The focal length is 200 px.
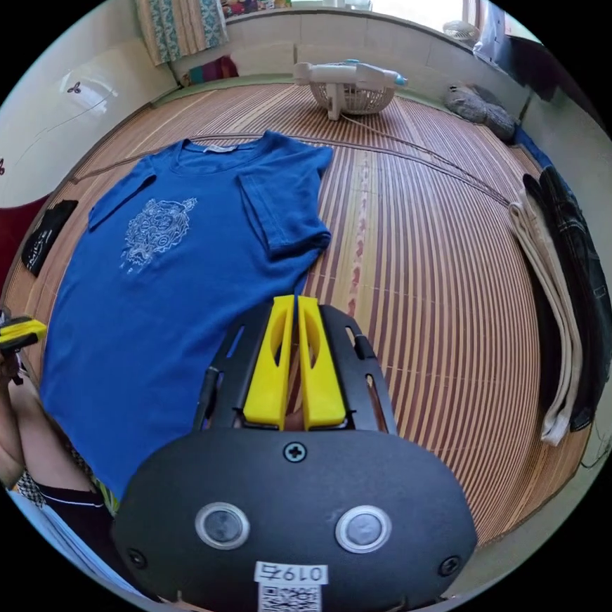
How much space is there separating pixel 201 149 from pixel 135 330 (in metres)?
0.482

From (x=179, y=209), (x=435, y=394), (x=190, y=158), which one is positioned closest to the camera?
(x=435, y=394)

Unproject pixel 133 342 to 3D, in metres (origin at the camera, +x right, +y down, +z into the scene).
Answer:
(-0.270, 0.061, 0.235)

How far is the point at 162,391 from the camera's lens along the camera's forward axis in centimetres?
21.6

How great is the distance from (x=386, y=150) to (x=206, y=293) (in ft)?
1.750

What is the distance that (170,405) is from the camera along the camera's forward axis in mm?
210

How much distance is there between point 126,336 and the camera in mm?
237

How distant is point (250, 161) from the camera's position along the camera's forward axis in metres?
0.350

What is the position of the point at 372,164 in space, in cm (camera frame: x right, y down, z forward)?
(15.3, -30.8, 35.8)

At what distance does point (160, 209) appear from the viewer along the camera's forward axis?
1.019 feet

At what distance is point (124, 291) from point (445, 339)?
0.516m

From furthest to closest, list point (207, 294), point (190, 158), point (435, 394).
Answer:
1. point (190, 158)
2. point (207, 294)
3. point (435, 394)

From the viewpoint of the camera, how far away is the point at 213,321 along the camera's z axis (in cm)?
24.6

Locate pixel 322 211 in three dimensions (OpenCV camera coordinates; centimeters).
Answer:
(3.0, -15.5, 30.5)

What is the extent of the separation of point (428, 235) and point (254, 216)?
0.958 feet

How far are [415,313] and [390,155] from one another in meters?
0.403

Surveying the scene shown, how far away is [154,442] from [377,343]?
343mm

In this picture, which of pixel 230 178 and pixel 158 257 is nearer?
pixel 158 257

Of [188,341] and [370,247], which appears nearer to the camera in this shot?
[188,341]

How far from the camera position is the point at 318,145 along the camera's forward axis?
0.386 meters

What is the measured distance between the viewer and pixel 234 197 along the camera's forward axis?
0.313 metres

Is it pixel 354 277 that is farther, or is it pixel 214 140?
pixel 214 140

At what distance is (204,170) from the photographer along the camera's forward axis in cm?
34.6
